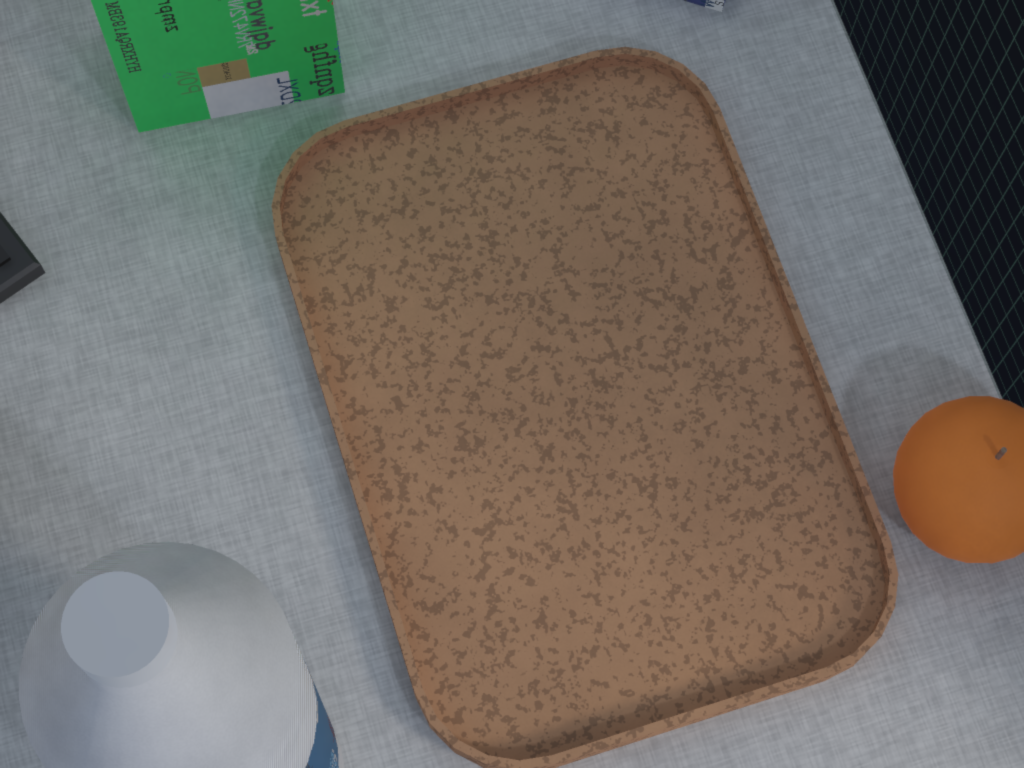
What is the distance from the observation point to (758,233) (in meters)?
0.914

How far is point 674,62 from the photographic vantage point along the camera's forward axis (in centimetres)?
93.8

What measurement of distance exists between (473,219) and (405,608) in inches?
7.44

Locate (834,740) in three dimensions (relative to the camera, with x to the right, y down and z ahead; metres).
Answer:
(0.140, 0.154, 0.847)

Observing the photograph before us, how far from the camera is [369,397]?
2.927 feet

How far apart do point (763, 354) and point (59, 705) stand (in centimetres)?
42.0

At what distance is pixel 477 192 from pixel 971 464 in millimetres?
266

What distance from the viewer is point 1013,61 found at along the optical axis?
3.750ft

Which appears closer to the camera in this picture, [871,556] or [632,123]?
[871,556]

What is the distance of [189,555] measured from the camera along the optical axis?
619 mm

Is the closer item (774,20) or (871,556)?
(871,556)

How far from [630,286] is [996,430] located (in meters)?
0.184

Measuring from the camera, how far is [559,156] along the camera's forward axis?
934 millimetres

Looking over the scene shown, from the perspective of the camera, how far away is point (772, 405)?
89.4 cm

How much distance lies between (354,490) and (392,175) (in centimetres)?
16.0

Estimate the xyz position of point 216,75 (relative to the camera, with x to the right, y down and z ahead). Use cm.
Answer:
(-13.6, -14.2, 90.2)

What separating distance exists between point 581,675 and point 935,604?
0.161m

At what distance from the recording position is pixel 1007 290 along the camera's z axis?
4.115 feet

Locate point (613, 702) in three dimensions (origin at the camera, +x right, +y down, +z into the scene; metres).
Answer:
(0.044, 0.138, 0.848)

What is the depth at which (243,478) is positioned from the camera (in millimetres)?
882

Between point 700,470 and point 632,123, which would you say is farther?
point 632,123
